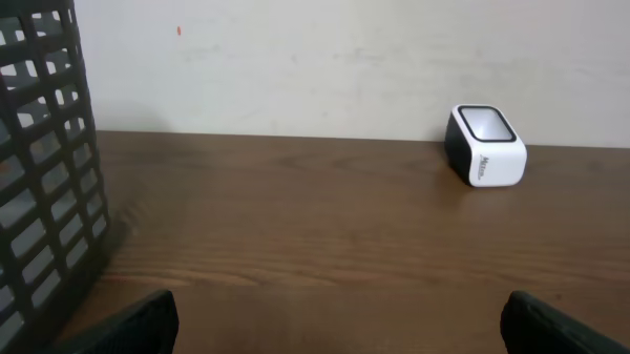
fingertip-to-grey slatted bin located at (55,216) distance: 232 millimetres.
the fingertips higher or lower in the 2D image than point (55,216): Lower.
